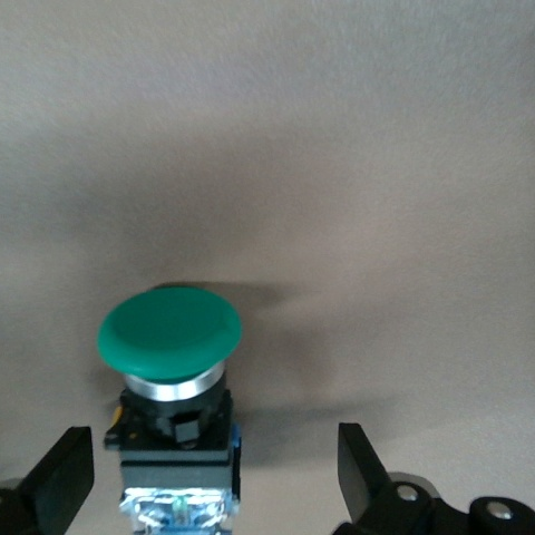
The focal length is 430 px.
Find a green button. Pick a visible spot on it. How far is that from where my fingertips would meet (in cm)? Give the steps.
Where the fingertips would meet: pixel (217, 435), depth ≈ 16.4 cm
Green button: pixel (167, 333), depth ≈ 11.5 cm
Ahead = object depth − fingertip depth = 11.5 − 16.4 = -4.9 cm
Right of the fingertips ≈ -1.0 cm
Down from the fingertips ≈ -4.6 cm
Total distance = √(ahead² + right² + down²) = √((-4.9)² + (-1.0)² + (-4.6)²) = 6.8 cm
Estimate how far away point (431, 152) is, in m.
0.119
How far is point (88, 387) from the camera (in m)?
0.149
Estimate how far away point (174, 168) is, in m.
0.120
